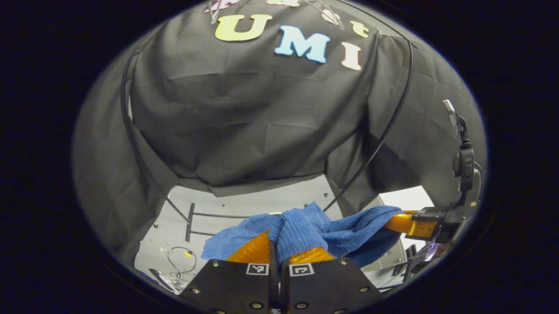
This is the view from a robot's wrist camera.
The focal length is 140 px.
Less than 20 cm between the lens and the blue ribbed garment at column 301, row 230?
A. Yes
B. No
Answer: A
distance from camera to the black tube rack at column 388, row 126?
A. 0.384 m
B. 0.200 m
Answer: A
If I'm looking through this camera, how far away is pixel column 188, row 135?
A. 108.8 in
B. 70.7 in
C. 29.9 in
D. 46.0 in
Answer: C
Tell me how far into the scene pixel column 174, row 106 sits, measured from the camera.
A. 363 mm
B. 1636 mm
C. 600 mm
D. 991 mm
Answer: C
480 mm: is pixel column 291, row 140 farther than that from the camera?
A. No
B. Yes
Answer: B
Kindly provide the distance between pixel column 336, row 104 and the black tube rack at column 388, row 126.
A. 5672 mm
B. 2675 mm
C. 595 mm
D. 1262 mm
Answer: C
